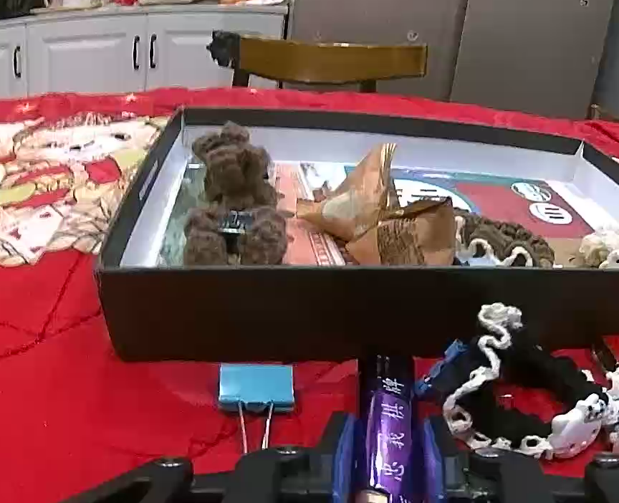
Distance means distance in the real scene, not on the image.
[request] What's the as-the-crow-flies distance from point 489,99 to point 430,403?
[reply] Somewhere around 1437 mm.
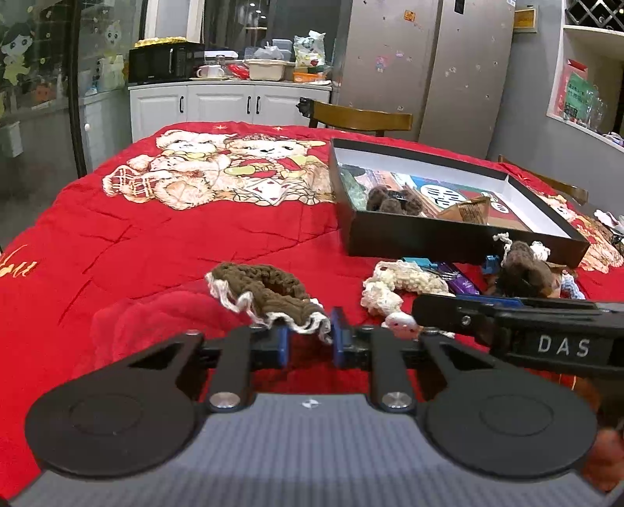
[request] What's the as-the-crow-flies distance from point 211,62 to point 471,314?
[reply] Somewhere around 2183 mm.
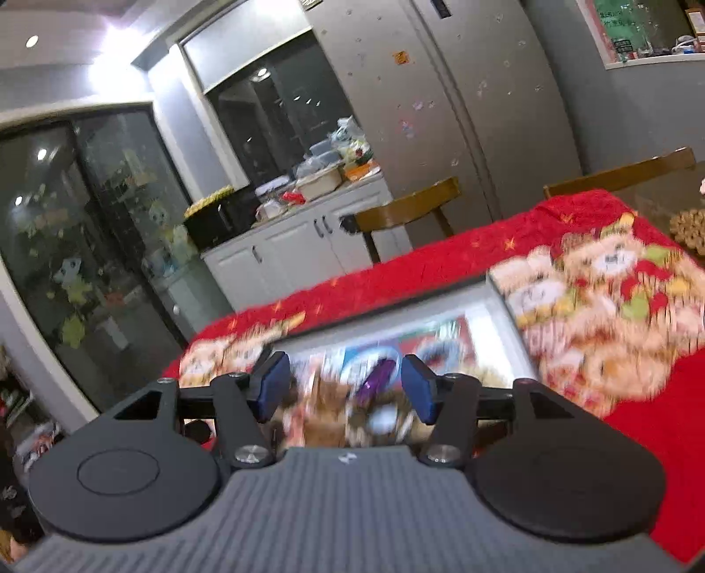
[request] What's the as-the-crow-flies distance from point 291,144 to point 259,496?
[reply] Somewhere around 2394 mm.
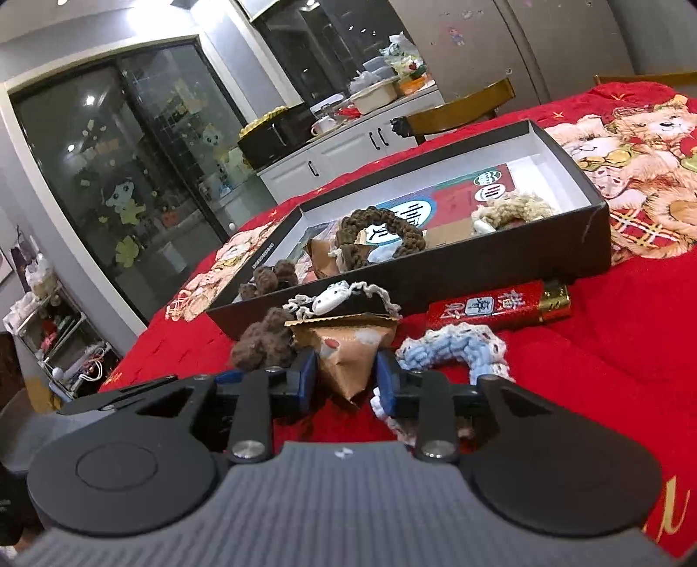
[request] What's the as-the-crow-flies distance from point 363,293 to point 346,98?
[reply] Somewhere around 2214 mm.
